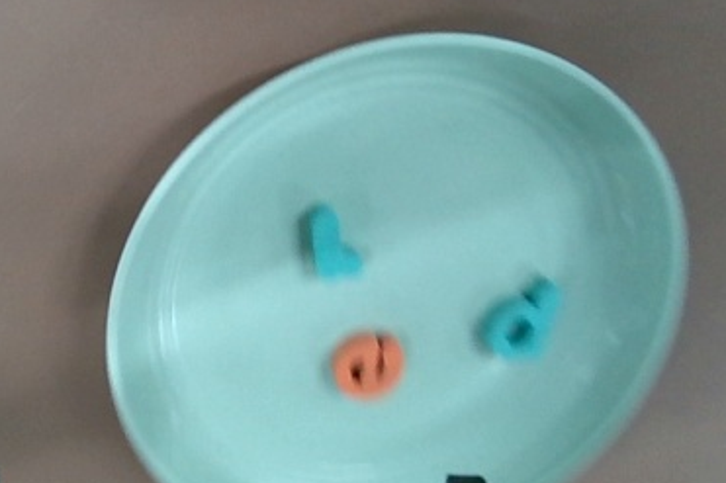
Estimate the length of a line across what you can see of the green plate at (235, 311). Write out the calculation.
Physical size ≈ 19.8 cm
Edge pixels: (115, 410), (674, 184)
Apparent size = √((674 - 115)² + (410 - 184)²) = 603 px
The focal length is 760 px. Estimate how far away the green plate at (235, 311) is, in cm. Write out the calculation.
Distance from the camera = focal length × physical size / apparent size = 760 × 19.8 / 603 = 25.0 cm
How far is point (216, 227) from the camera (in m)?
0.251
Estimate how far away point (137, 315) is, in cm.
24.5
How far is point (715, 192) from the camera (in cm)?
28.5
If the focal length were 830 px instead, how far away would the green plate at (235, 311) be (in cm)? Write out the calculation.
Distance from the camera = focal length × physical size / apparent size = 830 × 19.8 / 603 = 27.3 cm
